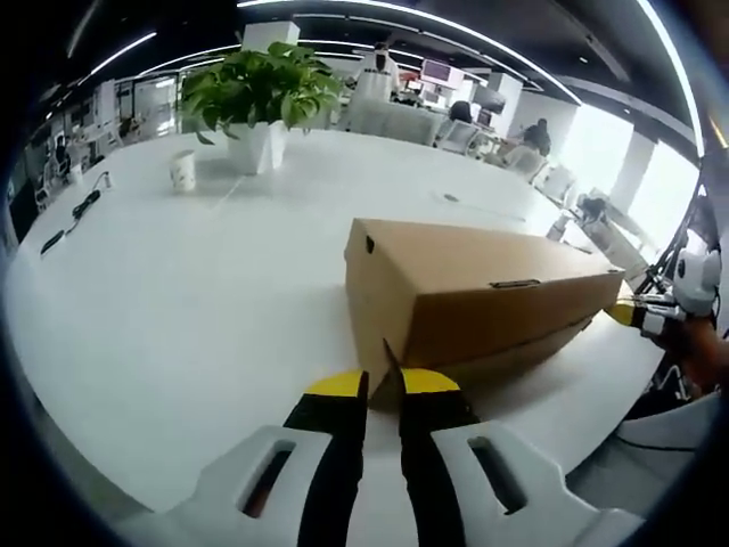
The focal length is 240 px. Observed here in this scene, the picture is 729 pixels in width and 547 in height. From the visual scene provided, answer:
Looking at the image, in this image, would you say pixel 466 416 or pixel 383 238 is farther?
pixel 383 238

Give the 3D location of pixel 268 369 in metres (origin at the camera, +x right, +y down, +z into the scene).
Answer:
(-0.097, 0.095, 0.190)

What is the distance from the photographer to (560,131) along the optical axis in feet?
11.540

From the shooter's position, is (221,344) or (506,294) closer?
(506,294)

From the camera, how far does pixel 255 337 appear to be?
8.28 inches

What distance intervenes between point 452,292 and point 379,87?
2.774m

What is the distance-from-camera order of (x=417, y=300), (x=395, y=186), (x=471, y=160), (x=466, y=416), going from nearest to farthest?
(x=466, y=416), (x=417, y=300), (x=395, y=186), (x=471, y=160)

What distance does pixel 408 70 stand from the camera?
4636 millimetres

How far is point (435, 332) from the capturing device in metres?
0.106

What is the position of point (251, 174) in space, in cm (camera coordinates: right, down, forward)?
(-28.2, -20.8, 47.2)

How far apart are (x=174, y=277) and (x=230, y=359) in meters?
0.150

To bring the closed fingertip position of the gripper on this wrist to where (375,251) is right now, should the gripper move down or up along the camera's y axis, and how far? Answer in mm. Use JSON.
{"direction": "up", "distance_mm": 60}

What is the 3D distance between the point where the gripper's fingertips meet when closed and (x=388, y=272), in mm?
48

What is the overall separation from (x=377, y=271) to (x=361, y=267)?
4.2 cm

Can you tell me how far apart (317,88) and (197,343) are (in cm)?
53.0

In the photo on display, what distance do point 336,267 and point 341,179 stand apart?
292 millimetres

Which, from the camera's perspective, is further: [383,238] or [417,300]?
[383,238]

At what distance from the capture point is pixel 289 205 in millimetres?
399

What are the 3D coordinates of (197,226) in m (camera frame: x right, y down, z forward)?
(-0.289, -0.065, 0.313)

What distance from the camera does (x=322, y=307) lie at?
0.842 feet

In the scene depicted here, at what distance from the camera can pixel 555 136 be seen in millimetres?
3682

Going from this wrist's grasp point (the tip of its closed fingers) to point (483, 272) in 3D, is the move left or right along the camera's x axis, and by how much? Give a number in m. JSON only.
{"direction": "right", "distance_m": 0.060}

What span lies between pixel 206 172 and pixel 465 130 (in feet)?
8.570

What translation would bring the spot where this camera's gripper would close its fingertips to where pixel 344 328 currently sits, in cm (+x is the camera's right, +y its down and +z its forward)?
(-2.8, 1.4, 11.7)

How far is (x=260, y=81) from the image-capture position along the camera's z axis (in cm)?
31.6

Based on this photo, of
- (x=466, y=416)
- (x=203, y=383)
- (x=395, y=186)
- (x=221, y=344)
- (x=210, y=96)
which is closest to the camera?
(x=466, y=416)

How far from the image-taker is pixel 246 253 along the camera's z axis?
293 mm
